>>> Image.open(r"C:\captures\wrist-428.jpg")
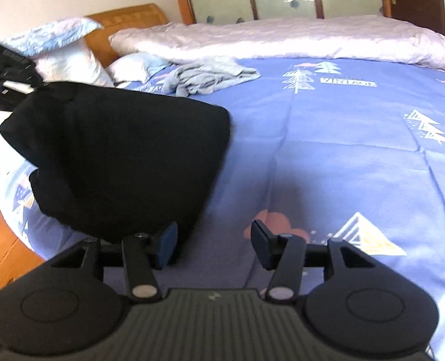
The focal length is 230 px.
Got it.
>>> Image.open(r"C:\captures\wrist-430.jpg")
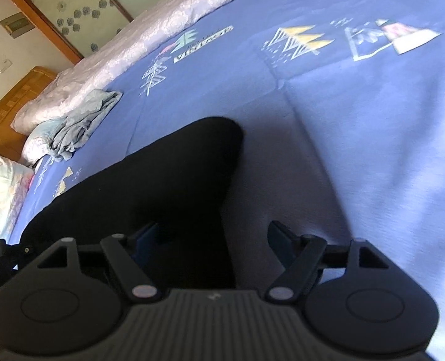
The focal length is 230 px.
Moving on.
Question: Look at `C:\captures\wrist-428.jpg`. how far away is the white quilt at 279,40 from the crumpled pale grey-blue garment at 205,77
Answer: 46 centimeters

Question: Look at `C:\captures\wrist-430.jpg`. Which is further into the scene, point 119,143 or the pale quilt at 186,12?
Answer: the pale quilt at 186,12

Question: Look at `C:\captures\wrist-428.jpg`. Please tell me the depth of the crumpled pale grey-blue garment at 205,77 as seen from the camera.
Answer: 57 centimeters

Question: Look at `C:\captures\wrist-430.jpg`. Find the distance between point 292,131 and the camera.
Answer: 20 centimeters

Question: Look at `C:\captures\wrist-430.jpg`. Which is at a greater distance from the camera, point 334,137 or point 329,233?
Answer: point 334,137

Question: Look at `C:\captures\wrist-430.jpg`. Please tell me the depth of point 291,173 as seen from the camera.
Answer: 17 centimeters

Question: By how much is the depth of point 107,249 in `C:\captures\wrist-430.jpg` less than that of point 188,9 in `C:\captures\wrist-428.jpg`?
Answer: 183 centimeters

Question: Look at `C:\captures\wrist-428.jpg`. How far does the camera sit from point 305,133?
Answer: 37 centimeters

